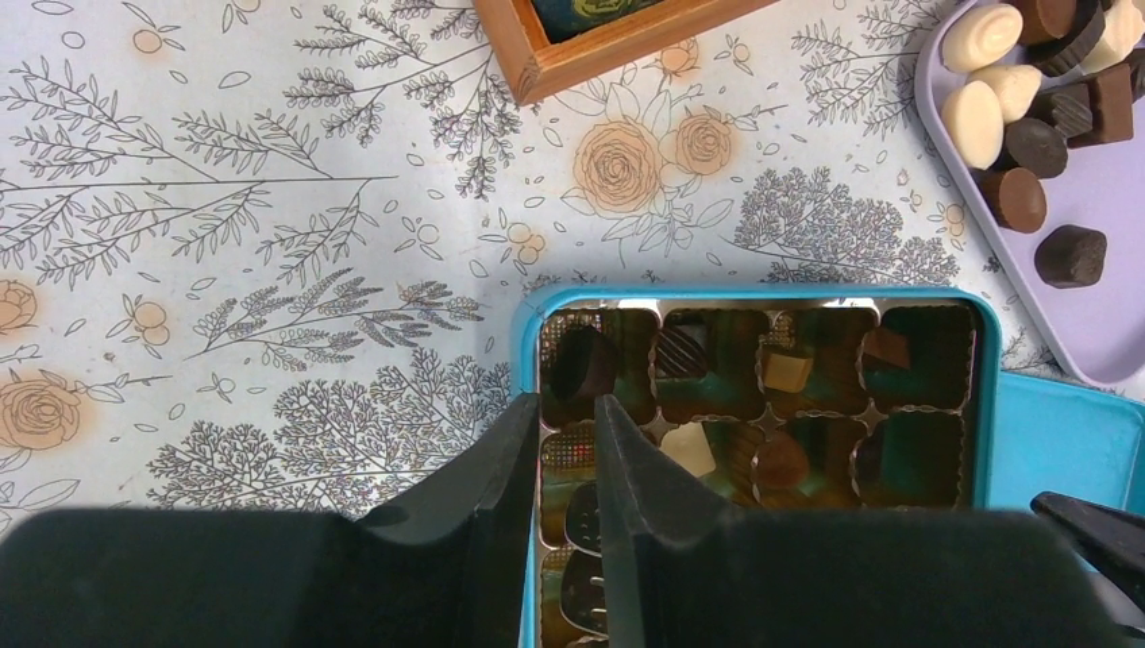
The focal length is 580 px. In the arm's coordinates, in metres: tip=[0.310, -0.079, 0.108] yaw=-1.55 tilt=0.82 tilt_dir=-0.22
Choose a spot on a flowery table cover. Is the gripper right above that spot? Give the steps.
Flowery table cover: pixel (296, 208)
Going straight down, the gripper lands at: (513, 357)
Offset right in the image ≈ -0.082 m
Offset up in the image ≈ 0.059 m
Image right, in the arm's axes = (cos(yaw), sin(yaw)) = (cos(-1.55), sin(-1.55)) = (0.021, -1.000)
Image up, in the arm's axes = (-sin(yaw), cos(yaw)) = (1.000, 0.021)
Move = offset right × image right + offset up × image up = -0.082 × (0.021, -1.000) + 0.059 × (1.000, 0.021) = (0.057, 0.083) m
Goal = tip + move = (0.310, -0.079) + (0.057, 0.083) = (0.367, 0.004) m
Length of the move = √(0.057² + 0.083²) = 0.101 m
Lined up (within 0.02 m)? 0.101 ≥ 0.02, so no
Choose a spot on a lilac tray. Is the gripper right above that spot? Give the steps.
Lilac tray: pixel (1087, 317)
Going straight down, the gripper lands at: (513, 357)
Offset right in the image ≈ 0.314 m
Offset up in the image ≈ 0.012 m
Image right, in the arm's axes = (cos(yaw), sin(yaw)) = (cos(-1.55), sin(-1.55)) = (0.021, -1.000)
Image up, in the arm's axes = (-sin(yaw), cos(yaw)) = (1.000, 0.021)
Move = offset right × image right + offset up × image up = 0.314 × (0.021, -1.000) + 0.012 × (1.000, 0.021) = (0.019, -0.314) m
Goal = tip + move = (0.310, -0.079) + (0.019, -0.314) = (0.329, -0.393) m
Length of the move = √(0.019² + (-0.314)²) = 0.315 m
Lined up (within 0.02 m)? 0.315 ≥ 0.02, so no
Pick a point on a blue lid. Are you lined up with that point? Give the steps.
Blue lid: pixel (1067, 428)
Going straight down, the gripper lands at: (513, 357)
Offset right in the image ≈ 0.307 m
Offset up in the image ≈ -0.049 m
Image right, in the arm's axes = (cos(yaw), sin(yaw)) = (cos(-1.55), sin(-1.55)) = (0.021, -1.000)
Image up, in the arm's axes = (-sin(yaw), cos(yaw)) = (1.000, 0.021)
Move = offset right × image right + offset up × image up = 0.307 × (0.021, -1.000) + (-0.049) × (1.000, 0.021) = (-0.043, -0.308) m
Goal = tip + move = (0.310, -0.079) + (-0.043, -0.308) = (0.267, -0.387) m
Length of the move = √((-0.043)² + (-0.308)²) = 0.311 m
Lined up (within 0.02 m)? 0.311 ≥ 0.02, so no
